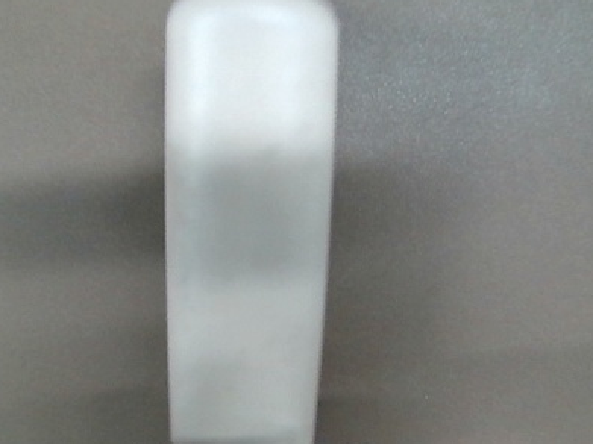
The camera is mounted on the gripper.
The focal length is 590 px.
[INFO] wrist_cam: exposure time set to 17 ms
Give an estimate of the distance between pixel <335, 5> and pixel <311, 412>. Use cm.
12.0 centimeters.

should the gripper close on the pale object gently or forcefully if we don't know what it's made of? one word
Gently

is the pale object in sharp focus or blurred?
It's blurred, with soft edges.

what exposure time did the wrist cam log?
The log shows an exposure time of 17 ms.

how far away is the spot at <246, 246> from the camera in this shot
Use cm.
13.4 centimeters.

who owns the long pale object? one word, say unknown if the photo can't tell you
Unknown

